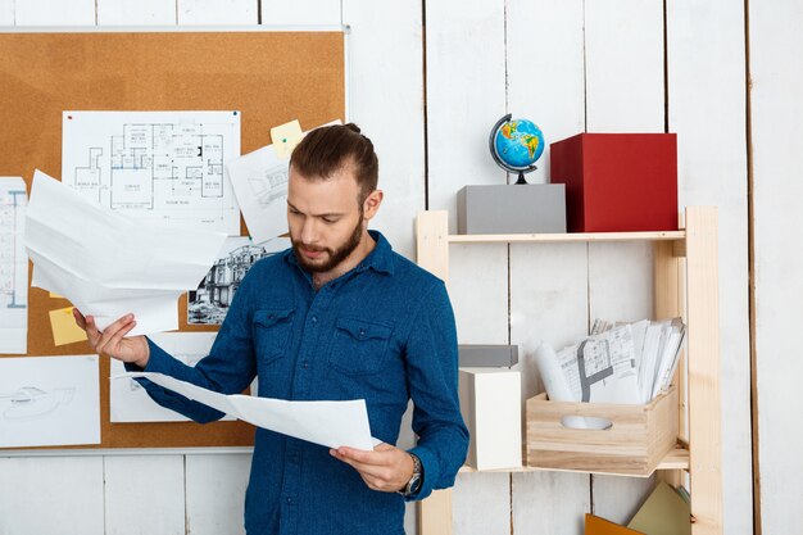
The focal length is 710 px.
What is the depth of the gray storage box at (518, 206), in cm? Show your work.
Endpoints: (456, 210), (566, 208)
Real size: about 23.8 cm
Size in the image = sqrt((566 - 456)^2 + (210 - 208)^2) = 110 px
Distance from the camera = focal length * real size / size in the image = 710 * 23.8 / 110 = 153.6 cm
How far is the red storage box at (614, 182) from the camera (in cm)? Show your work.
Endpoints: (549, 179), (677, 179)
Real size: about 27.6 cm
Size in the image = 677 - 549 = 128 px
Distance from the camera = focal length * real size / size in the image = 710 * 27.6 / 128 = 153.1 cm
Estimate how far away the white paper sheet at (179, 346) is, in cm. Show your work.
Endpoints: (110, 421), (215, 333)
Real size: about 32.3 cm
Size in the image = sqrt((215 - 110)^2 + (421 - 333)^2) = 137 px
Distance from the camera = focal length * real size / size in the image = 710 * 32.3 / 137 = 167.4 cm
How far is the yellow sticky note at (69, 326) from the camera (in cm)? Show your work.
Endpoints: (63, 308), (71, 344)
Real size: about 8.7 cm
Size in the image = sqrt((71 - 63)^2 + (344 - 308)^2) = 37 px
Distance from the camera = focal length * real size / size in the image = 710 * 8.7 / 37 = 166.9 cm
